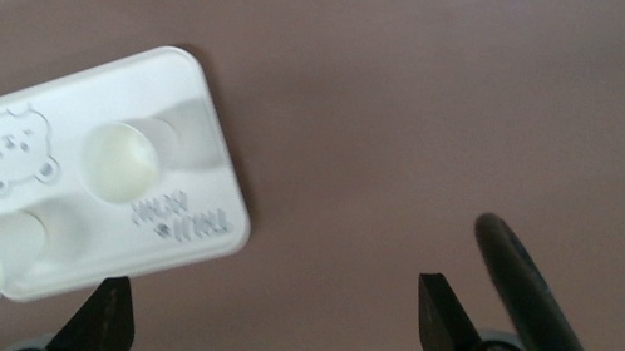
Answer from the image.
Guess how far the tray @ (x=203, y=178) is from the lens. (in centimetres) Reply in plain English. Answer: 50.7 centimeters or so.
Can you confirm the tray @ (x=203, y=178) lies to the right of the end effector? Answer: No.
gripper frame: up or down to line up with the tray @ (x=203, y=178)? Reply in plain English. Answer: Move down.
